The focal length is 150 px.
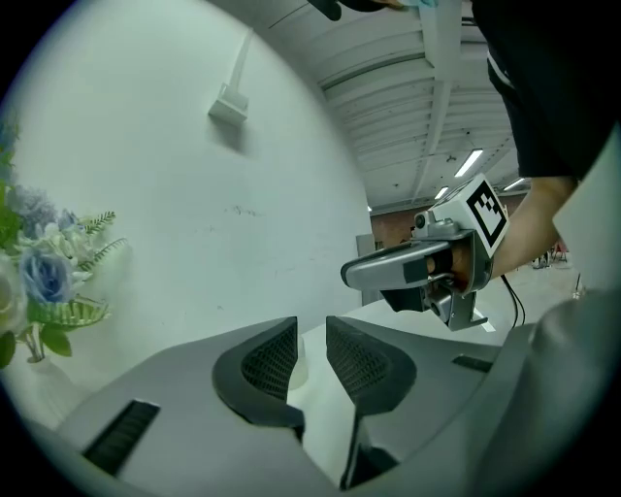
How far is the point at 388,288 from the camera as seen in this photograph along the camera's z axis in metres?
0.122

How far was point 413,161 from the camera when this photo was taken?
2672 millimetres

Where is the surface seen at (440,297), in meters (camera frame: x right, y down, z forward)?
(0.147, 0.058, 0.132)

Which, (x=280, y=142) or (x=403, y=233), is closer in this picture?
(x=280, y=142)

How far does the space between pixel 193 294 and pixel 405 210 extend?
602.0 centimetres

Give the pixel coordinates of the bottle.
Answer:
(300, 364)

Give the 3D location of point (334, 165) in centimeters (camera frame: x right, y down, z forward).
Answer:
(15.9, -57.7, 94.8)

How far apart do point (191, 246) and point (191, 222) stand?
0.042 metres

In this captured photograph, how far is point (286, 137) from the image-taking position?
19.21 inches

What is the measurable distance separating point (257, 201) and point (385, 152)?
10.483 feet

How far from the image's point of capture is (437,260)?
11.7cm

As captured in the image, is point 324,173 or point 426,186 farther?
point 426,186

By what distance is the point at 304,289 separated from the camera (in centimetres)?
48.5

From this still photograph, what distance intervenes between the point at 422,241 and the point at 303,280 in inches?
15.36

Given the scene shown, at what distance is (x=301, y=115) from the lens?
61.7cm

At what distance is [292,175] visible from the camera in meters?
0.499

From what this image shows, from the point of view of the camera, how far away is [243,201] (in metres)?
0.316

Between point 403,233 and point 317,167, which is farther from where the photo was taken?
point 403,233
